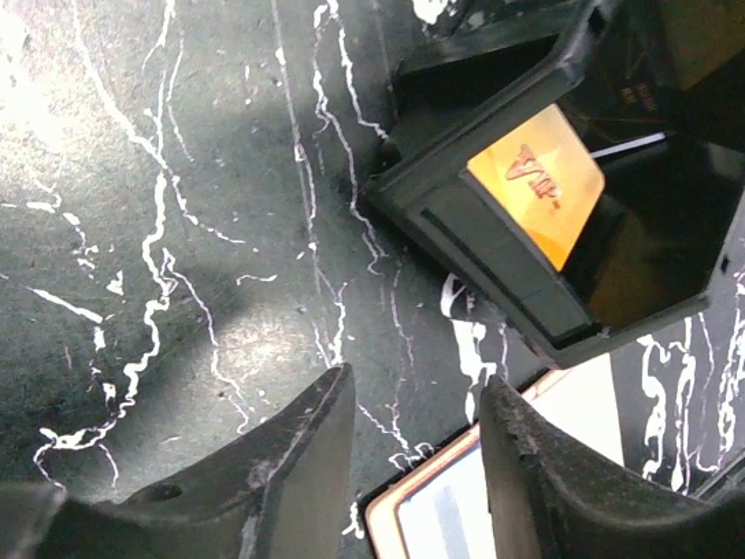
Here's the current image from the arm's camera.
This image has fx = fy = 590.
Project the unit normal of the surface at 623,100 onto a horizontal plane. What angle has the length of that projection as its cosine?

About 0°.

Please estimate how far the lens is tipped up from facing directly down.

About 36°.

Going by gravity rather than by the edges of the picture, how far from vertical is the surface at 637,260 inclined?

About 6°.

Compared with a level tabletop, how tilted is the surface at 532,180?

About 1°.

